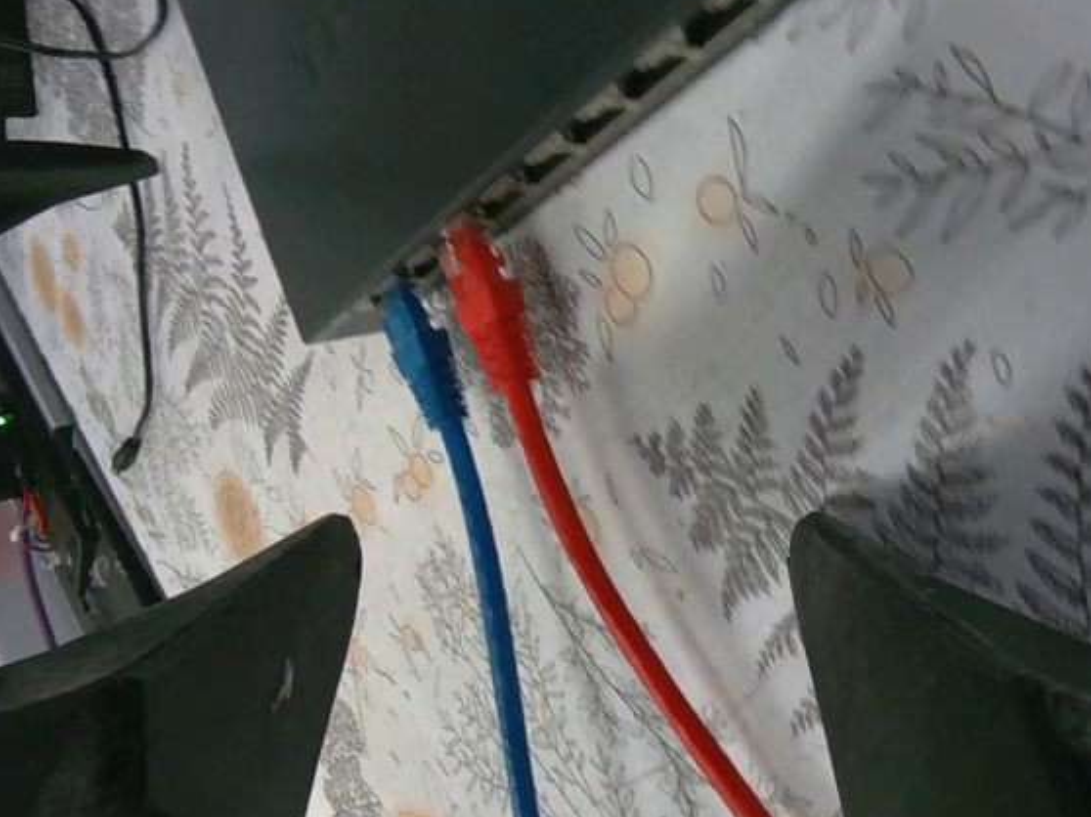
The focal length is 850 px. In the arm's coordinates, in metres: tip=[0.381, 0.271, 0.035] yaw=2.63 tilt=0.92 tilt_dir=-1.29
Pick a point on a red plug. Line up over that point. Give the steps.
Red plug: at (487, 290)
Going straight down, the gripper lands at: (681, 485)
Error right in the picture ≈ -0.037 m
Error up in the picture ≈ 0.038 m
Picture right, in the arm's axes = (cos(yaw), sin(yaw)) = (cos(2.63), sin(2.63)) = (-0.872, 0.490)
Picture up, in the arm's axes = (-sin(yaw), cos(yaw)) = (-0.490, -0.872)
Move = error right × picture right + error up × picture up = -0.037 × (-0.872, 0.490) + 0.038 × (-0.490, -0.872) = (0.014, -0.051) m
Target = tip + move = (0.381, 0.271) + (0.014, -0.051) = (0.395, 0.220) m
Length of the move = √(0.014² + (-0.051)²) = 0.053 m
Lined up before moving (within 0.02 m)? 0.053 ≥ 0.02, so no
